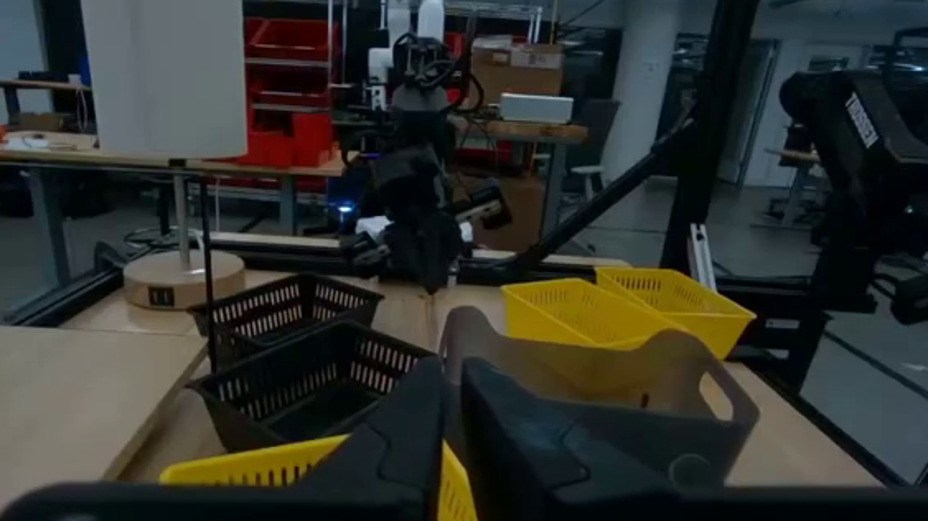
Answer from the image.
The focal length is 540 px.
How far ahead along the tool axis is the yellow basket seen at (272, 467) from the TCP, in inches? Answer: Something like 6.0in.
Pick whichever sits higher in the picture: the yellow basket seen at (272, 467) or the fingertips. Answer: In the picture, the fingertips appear higher than the yellow basket seen at (272, 467).
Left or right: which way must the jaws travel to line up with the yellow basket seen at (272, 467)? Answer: Left, I think.
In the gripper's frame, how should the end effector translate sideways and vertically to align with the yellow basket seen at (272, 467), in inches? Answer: Shift 3.5in left and 5.5in down.
